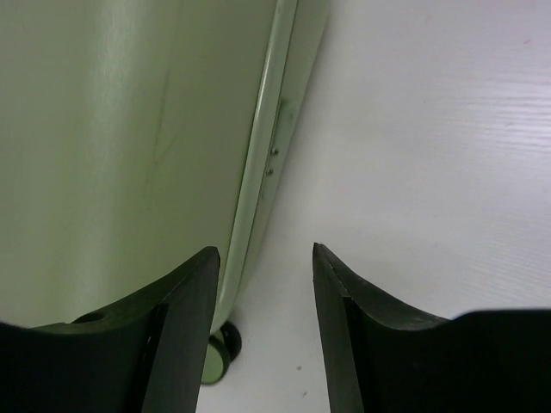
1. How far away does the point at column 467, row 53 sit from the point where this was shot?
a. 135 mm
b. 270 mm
b. 270 mm
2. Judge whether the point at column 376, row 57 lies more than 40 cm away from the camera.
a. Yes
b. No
b. No
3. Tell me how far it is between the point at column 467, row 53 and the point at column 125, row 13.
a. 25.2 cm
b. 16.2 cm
a. 25.2 cm
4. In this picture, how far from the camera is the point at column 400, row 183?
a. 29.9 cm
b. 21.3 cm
a. 29.9 cm
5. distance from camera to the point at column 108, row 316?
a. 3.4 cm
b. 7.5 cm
b. 7.5 cm
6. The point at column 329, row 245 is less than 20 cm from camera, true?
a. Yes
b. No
b. No
